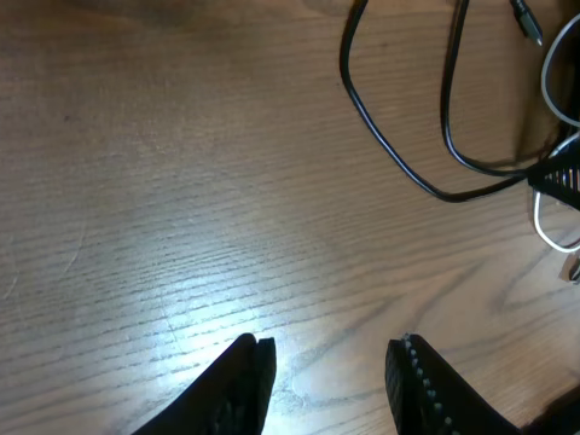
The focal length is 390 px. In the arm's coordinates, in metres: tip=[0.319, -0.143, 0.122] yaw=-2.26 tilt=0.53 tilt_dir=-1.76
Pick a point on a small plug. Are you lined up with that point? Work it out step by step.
Small plug: pixel (527, 22)
Spot straight below the gripper: (218, 233)
Gap right in the image ≈ 0.209 m
Gap up in the image ≈ 0.130 m
Image right, in the arm's axes = (cos(yaw), sin(yaw)) = (cos(-2.26), sin(-2.26)) = (-0.636, -0.772)
Image up, in the arm's axes = (-sin(yaw), cos(yaw)) = (0.772, -0.636)
Move = gap right × image right + gap up × image up = 0.209 × (-0.636, -0.772) + 0.130 × (0.772, -0.636) = (-0.033, -0.244) m
Goal = tip + move = (0.319, -0.143) + (-0.033, -0.244) = (0.286, -0.387) m
Distance to move = √((-0.033)² + (-0.244)²) = 0.246 m
Lined up (within 0.02 m)? 0.246 ≥ 0.02, so no
